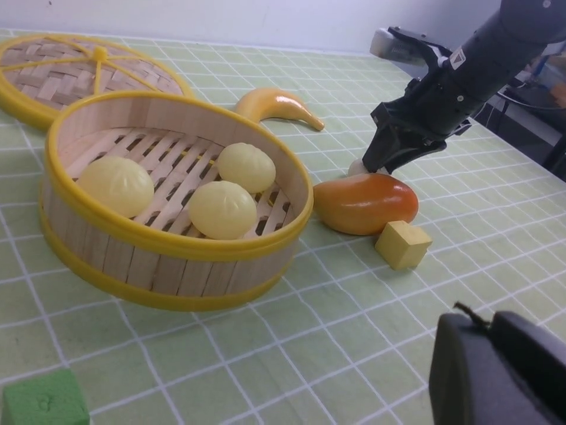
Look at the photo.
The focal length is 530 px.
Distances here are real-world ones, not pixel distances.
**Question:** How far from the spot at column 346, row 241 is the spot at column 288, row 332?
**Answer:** Roughly 16.0 centimetres in a straight line.

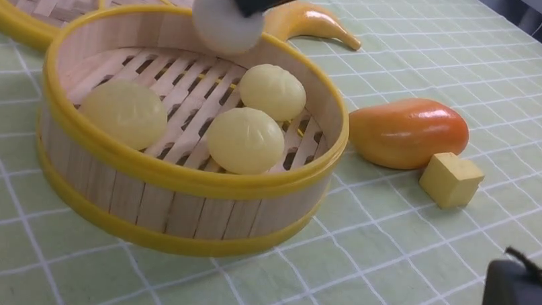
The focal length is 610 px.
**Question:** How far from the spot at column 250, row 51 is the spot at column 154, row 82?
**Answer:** Roughly 9.5 centimetres in a straight line.

